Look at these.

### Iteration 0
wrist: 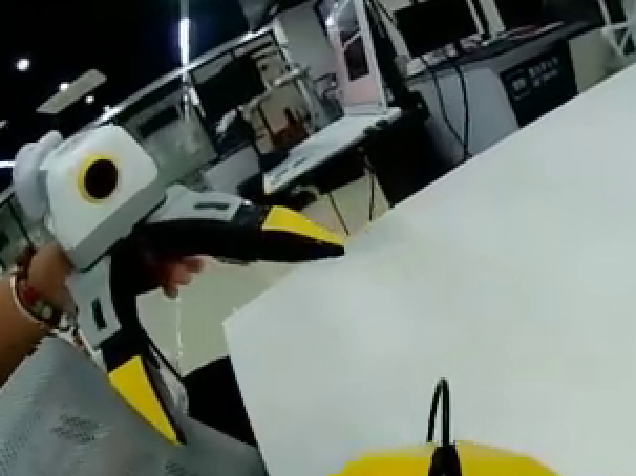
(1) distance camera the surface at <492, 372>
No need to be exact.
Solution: approx. 0.28 meters
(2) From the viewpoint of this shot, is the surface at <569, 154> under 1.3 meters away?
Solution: yes
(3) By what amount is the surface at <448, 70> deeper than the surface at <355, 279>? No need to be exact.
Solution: approx. 1.61 meters
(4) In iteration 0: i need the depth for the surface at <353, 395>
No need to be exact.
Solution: approx. 0.34 meters

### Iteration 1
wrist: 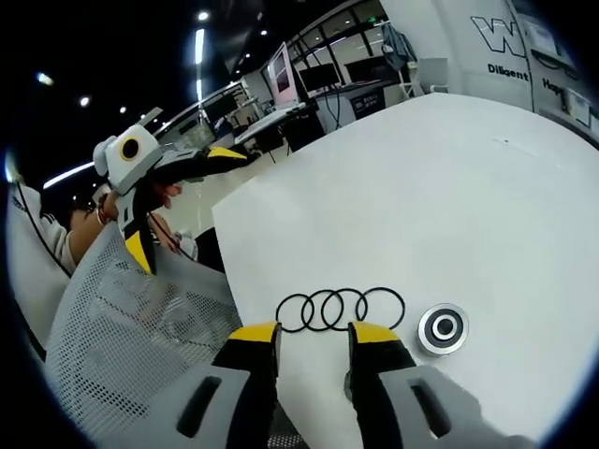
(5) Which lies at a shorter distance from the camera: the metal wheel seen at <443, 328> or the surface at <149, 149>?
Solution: the metal wheel seen at <443, 328>
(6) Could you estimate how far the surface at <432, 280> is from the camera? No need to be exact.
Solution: approx. 0.15 meters
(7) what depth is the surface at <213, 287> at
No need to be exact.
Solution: approx. 0.24 meters
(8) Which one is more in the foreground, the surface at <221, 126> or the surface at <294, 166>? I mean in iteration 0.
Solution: the surface at <294, 166>
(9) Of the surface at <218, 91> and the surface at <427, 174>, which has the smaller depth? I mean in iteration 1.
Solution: the surface at <427, 174>
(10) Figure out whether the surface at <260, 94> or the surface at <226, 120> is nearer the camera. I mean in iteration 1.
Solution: the surface at <226, 120>
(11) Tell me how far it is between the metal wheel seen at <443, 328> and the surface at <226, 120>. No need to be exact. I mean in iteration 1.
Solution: approx. 4.00 meters
